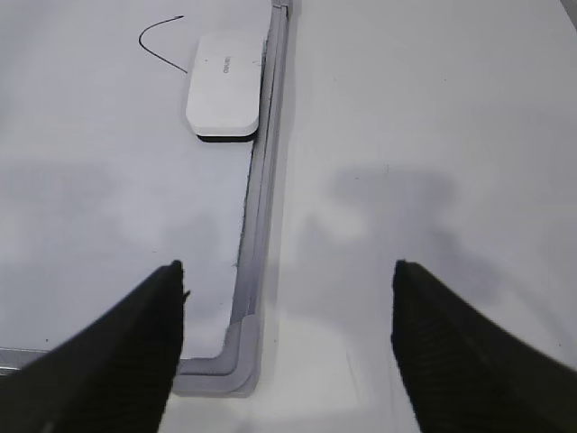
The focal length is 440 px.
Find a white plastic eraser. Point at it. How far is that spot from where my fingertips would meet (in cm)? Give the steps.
Where the fingertips would meet: pixel (286, 292), depth ≈ 12.1 cm
White plastic eraser: pixel (223, 103), depth ≈ 37.0 cm
Ahead = object depth - fingertip depth = 37.0 - 12.1 = 24.9 cm
Right of the fingertips ≈ -5.5 cm
Down from the fingertips ≈ -10.6 cm
Straight-line distance = √(ahead² + right² + down²) = √(24.9² + (-5.5)² + (-10.6)²) = 27.6 cm
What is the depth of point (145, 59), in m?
0.450
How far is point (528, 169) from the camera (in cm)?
38.3
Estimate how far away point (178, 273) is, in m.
0.113
